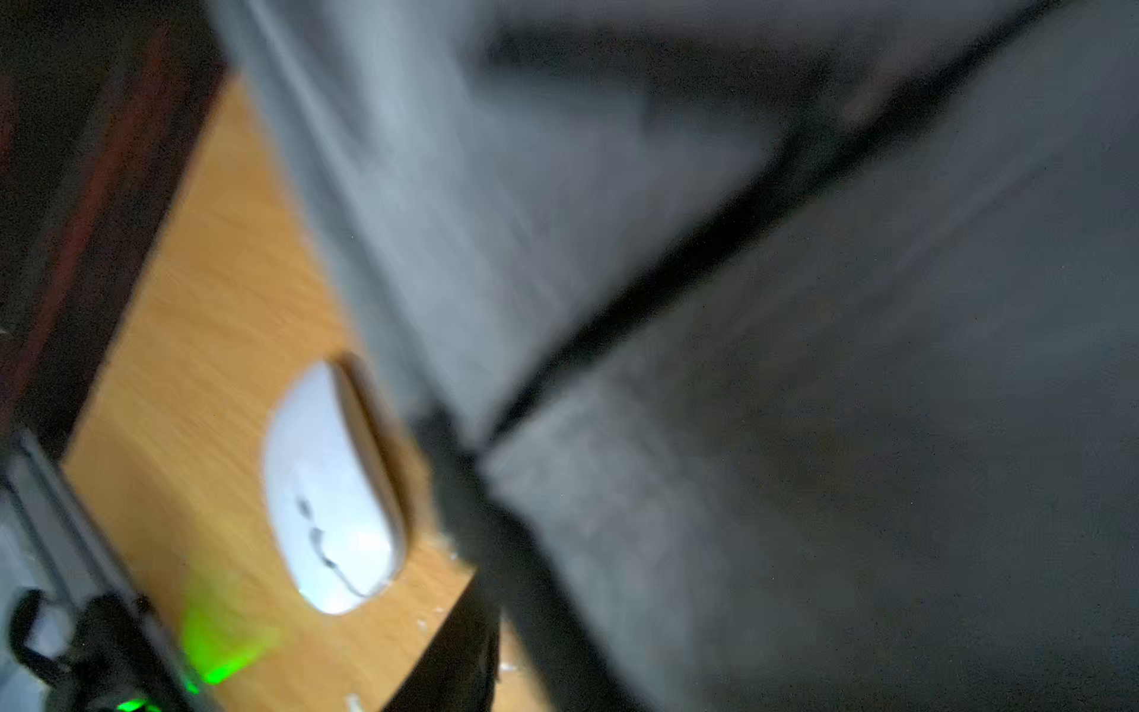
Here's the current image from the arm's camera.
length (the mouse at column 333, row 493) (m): 0.11
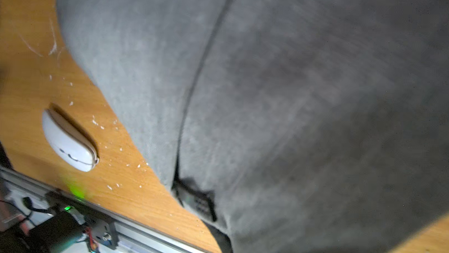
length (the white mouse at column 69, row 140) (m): 0.10
